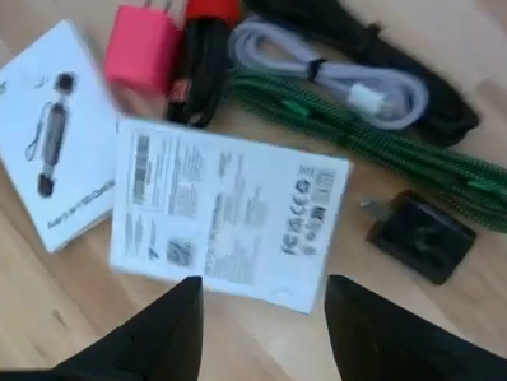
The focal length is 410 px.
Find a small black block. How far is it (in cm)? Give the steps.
Location: (422, 236)
Edge pixels: (387, 213), (459, 261)
Size in the image = sqrt((459 - 387)**2 + (261 - 213)**2) = 87 px
Actual size ~ 3.9 cm
Distance from the camera = focal length * actual size / size in the image = 410 * 3.9 / 87 = 18.4 cm
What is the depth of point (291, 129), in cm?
23.6
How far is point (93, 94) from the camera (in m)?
0.247
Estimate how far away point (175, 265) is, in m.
0.221
